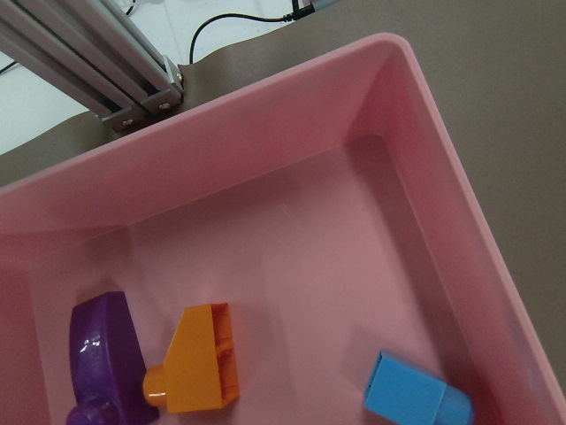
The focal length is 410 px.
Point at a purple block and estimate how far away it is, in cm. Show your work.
Position in the image: (107, 360)
Edges: (70, 358), (141, 358)
Apparent size = 141 − 70 = 71 px
True size ≈ 4.6 cm
Distance = focal length × true size / apparent size = 410 × 4.6 / 71 = 26.6 cm
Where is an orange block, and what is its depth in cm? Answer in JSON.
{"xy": [195, 378], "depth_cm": 25.5}
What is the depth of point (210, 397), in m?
0.251
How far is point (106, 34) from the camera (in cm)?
24.5
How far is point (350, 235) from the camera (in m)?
0.286
